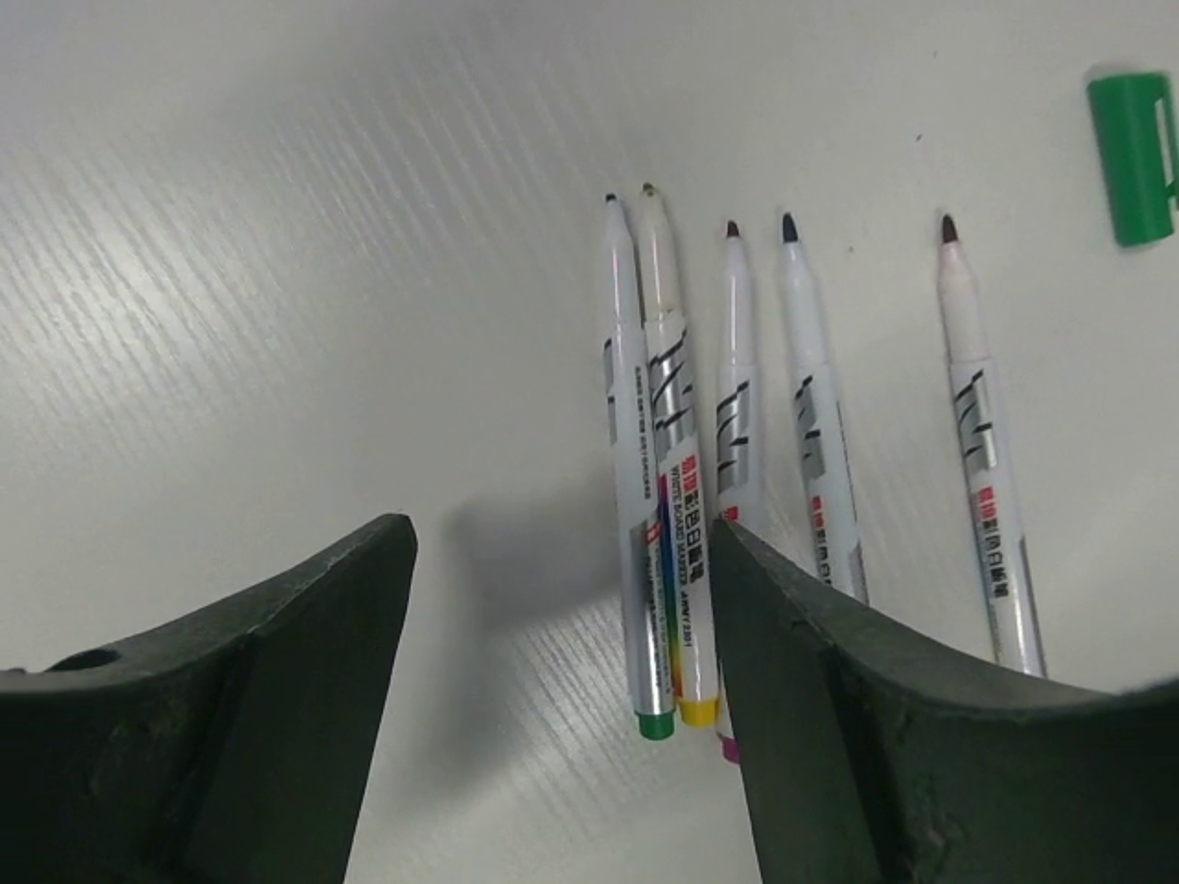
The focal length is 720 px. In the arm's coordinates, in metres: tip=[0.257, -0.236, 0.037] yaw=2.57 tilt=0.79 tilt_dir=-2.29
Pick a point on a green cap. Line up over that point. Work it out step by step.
Green cap: pixel (1132, 105)
Spot straight below the gripper: (579, 515)
Gap right in the picture ≈ 0.134 m
Gap up in the picture ≈ 0.099 m
Picture right, in the arm's axes = (cos(yaw), sin(yaw)) = (cos(2.57), sin(2.57)) = (-0.841, 0.541)
Picture up, in the arm's axes = (-sin(yaw), cos(yaw)) = (-0.541, -0.841)
Move = gap right · picture right + gap up · picture up = 0.134 · (-0.841, 0.541) + 0.099 · (-0.541, -0.841) = (-0.166, -0.011) m
Goal = tip + move = (0.257, -0.236) + (-0.166, -0.011) = (0.091, -0.247) m
Length of the move = √((-0.166)² + (-0.011)²) = 0.166 m
Lined up before moving (within 0.02 m)? 0.166 ≥ 0.02, so no
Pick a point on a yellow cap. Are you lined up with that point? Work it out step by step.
Yellow cap: pixel (702, 713)
Spot straight below the gripper: (579, 515)
Gap right in the picture ≈ 0.030 m
Gap up in the picture ≈ -0.048 m
Picture right, in the arm's axes = (cos(yaw), sin(yaw)) = (cos(2.57), sin(2.57)) = (-0.841, 0.541)
Picture up, in the arm's axes = (-sin(yaw), cos(yaw)) = (-0.541, -0.841)
Move = gap right · picture right + gap up · picture up = 0.030 · (-0.841, 0.541) + (-0.048) · (-0.541, -0.841) = (0.001, 0.057) m
Goal = tip + move = (0.257, -0.236) + (0.001, 0.057) = (0.258, -0.179) m
Length of the move = √(0.001² + 0.057²) = 0.057 m
Lined up (within 0.02 m)? 0.057 ≥ 0.02, so no
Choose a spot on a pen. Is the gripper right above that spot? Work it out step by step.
Pen: pixel (980, 415)
Spot straight below the gripper: (579, 515)
Gap right in the picture ≈ 0.100 m
Gap up in the picture ≈ 0.024 m
Picture right, in the arm's axes = (cos(yaw), sin(yaw)) = (cos(2.57), sin(2.57)) = (-0.841, 0.541)
Picture up, in the arm's axes = (-sin(yaw), cos(yaw)) = (-0.541, -0.841)
Move = gap right · picture right + gap up · picture up = 0.100 · (-0.841, 0.541) + 0.024 · (-0.541, -0.841) = (-0.097, 0.034) m
Goal = tip + move = (0.257, -0.236) + (-0.097, 0.034) = (0.160, -0.202) m
Length of the move = √((-0.097)² + 0.034²) = 0.103 m
Lined up (within 0.02 m)? 0.103 ≥ 0.02, so no
